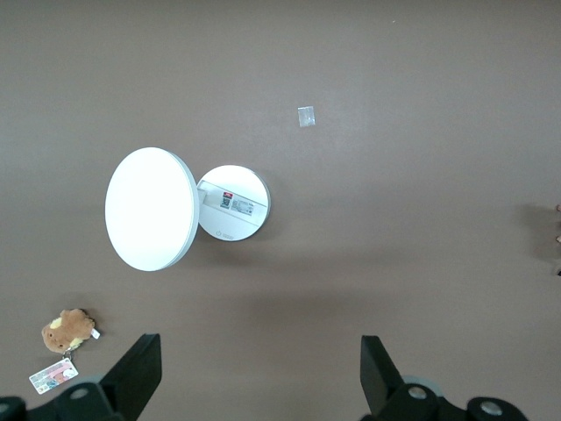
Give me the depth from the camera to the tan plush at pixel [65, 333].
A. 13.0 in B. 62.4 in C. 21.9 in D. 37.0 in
C
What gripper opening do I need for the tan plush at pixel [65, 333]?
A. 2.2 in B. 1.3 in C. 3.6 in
A
